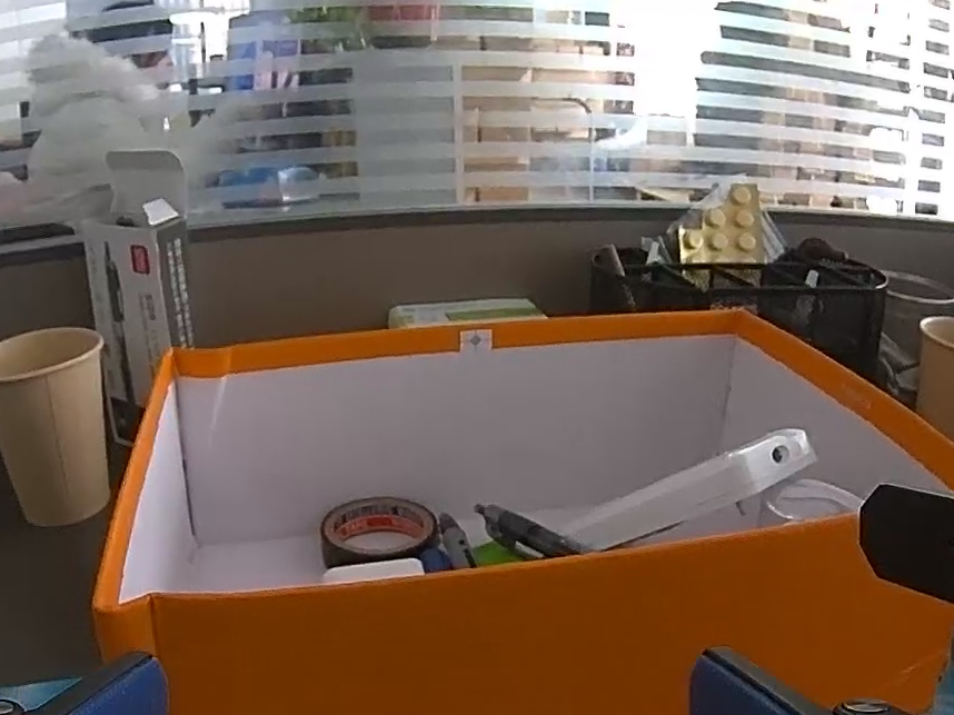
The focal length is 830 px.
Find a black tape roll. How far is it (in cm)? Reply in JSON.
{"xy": [370, 514], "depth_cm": 40.7}
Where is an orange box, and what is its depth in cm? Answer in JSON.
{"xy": [487, 695], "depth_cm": 21.8}
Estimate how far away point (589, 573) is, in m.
0.208
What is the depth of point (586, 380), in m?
0.403
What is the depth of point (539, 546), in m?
0.360
